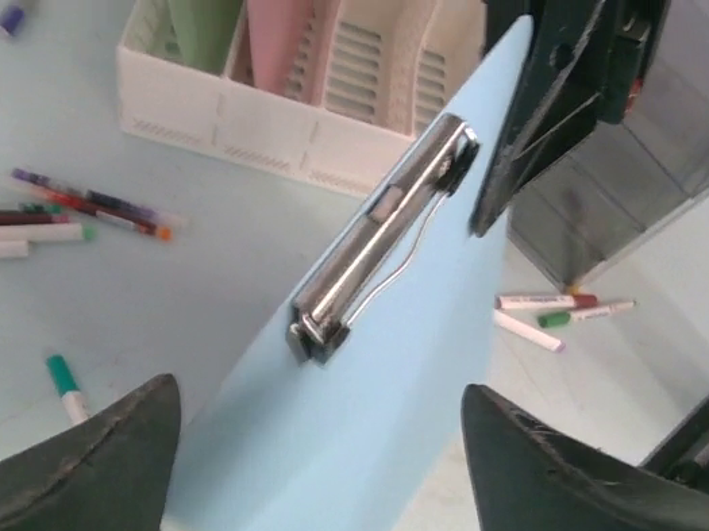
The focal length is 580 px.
To slide the green marker near (58, 368) toward the centre of the photo, which side of it should I push, left or right?
left
Suppose another picture is butted against this photo's left edge. Is the green marker near (58, 368) nearer that shared border than the opposite edge?
yes
